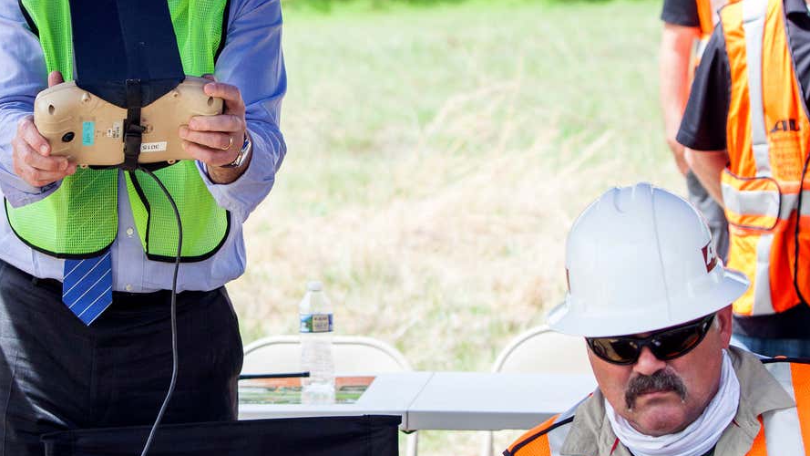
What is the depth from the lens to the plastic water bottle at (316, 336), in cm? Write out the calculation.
Opposite edges: (315, 282), (318, 405)
Physical size parallel to the image plane ~ 36.9 cm
Apparent size = sqrt((318 - 315)**2 + (405 - 282)**2) = 123 px
Focal length ~ 1520 px
Distance = focal length * physical size / apparent size = 1520 * 36.9 / 123 = 456.0 cm
